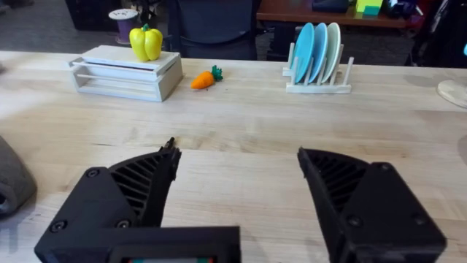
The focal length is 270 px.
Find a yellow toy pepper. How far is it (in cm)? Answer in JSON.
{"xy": [144, 36], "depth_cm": 48.5}
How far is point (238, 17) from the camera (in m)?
1.374
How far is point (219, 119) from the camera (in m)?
0.466
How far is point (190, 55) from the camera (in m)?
1.457
